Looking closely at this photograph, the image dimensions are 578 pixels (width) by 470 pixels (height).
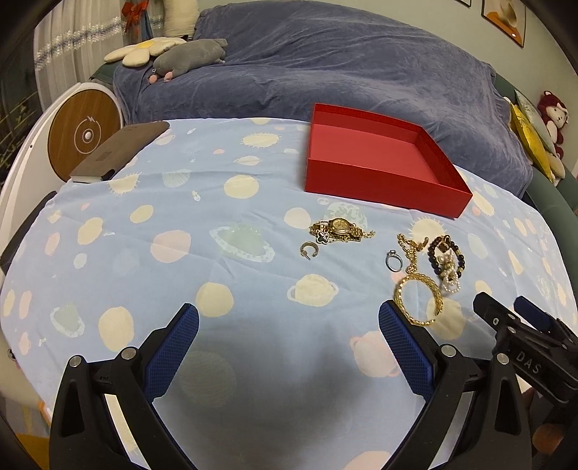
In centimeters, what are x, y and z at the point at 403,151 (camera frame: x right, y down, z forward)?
(22.8, -18.6, 38.4)

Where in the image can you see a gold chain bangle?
[419,297]

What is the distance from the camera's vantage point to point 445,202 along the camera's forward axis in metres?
0.25

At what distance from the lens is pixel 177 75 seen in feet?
2.46

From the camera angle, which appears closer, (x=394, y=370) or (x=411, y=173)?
(x=394, y=370)

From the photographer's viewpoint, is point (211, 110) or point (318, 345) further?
point (211, 110)

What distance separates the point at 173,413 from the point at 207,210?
215 millimetres

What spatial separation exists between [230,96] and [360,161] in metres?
0.70

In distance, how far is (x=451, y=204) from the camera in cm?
25.2

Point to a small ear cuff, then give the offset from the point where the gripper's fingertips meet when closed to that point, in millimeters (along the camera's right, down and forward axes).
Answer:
(309, 250), offset (19, -28, 95)

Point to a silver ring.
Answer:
(393,261)

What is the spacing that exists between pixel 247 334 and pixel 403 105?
0.93 meters

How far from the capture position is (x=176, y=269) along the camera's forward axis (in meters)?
0.20

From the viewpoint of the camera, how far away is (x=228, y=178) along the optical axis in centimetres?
28.6

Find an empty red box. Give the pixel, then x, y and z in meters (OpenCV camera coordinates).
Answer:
(379, 188), at (0.112, -0.068, 0.258)

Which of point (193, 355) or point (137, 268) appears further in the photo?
point (137, 268)

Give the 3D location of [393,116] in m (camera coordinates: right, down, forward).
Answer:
(0.393, -0.483, 0.692)

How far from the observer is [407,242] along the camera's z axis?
0.24 metres

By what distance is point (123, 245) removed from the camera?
0.21 meters

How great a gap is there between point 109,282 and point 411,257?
0.34 metres

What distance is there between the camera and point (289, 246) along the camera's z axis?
226mm

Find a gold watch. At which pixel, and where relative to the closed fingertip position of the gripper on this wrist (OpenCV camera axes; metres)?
[340, 228], offset (0.053, -0.050, 0.103)

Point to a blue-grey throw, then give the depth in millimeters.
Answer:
[343,72], 833 millimeters
